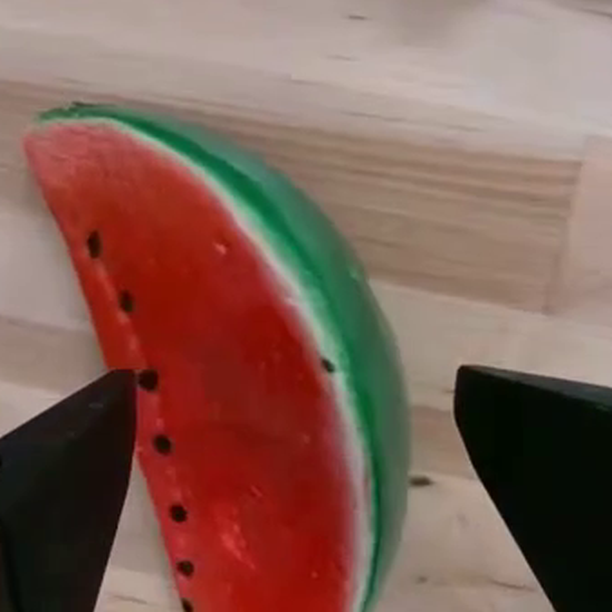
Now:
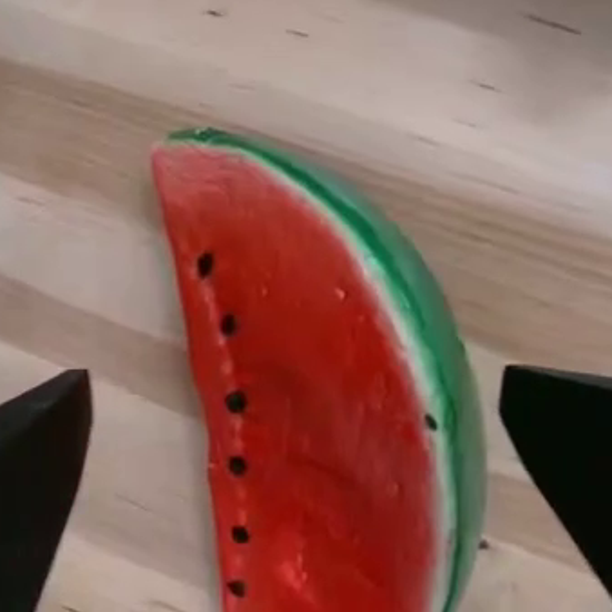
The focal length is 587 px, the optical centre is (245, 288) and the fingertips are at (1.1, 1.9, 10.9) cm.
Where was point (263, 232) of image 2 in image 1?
[137, 199]
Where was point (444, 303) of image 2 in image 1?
[339, 243]
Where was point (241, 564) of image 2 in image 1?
[184, 542]
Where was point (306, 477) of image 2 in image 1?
[224, 442]
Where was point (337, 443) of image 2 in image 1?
[246, 403]
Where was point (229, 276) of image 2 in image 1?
[117, 252]
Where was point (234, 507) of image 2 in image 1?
[167, 487]
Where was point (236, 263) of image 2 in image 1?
[122, 238]
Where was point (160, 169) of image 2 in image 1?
[33, 152]
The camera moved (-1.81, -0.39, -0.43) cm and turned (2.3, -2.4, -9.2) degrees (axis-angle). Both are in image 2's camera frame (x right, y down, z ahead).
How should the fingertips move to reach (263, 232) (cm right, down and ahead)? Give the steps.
In image 1: (137, 199)
Lens distortion: small
Corrected for the turn = (137, 199) rotated by (-2.3, 2.4, 9.2) degrees = (176, 209)
Parallax in x = 176 - 263 = -87 px
Pixels from centre = 176 - 245 = -69 px
Depth = (focal length · move right - pixels from centre · move ahead) / parallax = (587 · (-1.81) - (-69) · (-0.43)) / (-87) = (-1062.47 - 29.67) / (-87) = -1092.14 / (-87) = 12.6 cm
Right of the camera = (x - centre x) · depth / focal length = (263 - 245) · 12.6 / 587 = 0.4 cm
Down from the camera = (y - centre y) · depth / focal length = (232 - 288) · 12.6 / 587 = -1.2 cm
From the fingertips = (right, down, depth) - fingertips = (0.4, -1.2, 12.6) - (1.1, 1.9, 10.9) = (-0.7, -3.1, 1.7) cm
Would the fingertips close on that exact spot? no
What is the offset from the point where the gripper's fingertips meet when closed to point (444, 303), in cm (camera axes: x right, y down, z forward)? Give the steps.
In image 1: (339, 243)
Lens distortion: small
Corrected for the turn = (339, 243) rotated by (-2.3, 2.4, 9.2) degrees = (368, 284)
Parallax in x = 368 - 444 = -76 px
Pixels from centre = 368 - 245 = 123 px
Depth = (focal length · move right - pixels from centre · move ahead) / parallax = (587 · (-1.81) - 123 · (-0.43)) / (-76) = (-1062.47 - (-52.89)) / (-76) = -1009.58 / (-76) = 13.3 cm
Right of the camera = (x - centre x) · depth / focal length = (444 - 245) · 13.3 / 587 = 4.5 cm
Down from the camera = (y - centre y) · depth / focal length = (303 - 288) · 13.3 / 587 = 0.3 cm
From the fingertips = (right, down, depth) - fingertips = (4.5, 0.3, 13.3) - (1.1, 1.9, 10.9) = (3.4, -1.6, 2.4) cm
Would the fingertips close on that exact spot? no
